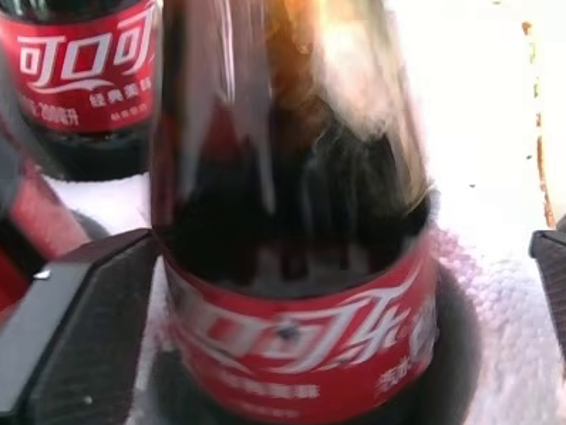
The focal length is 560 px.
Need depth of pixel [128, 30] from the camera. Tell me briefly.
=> Roughly 15.4 centimetres.
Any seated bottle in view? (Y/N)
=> Y
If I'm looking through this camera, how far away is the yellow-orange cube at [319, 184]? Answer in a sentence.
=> I don't see any yellow-orange cube in this image.
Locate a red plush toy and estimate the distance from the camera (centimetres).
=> I can't answer that: there isn't a red plush toy in the photo.
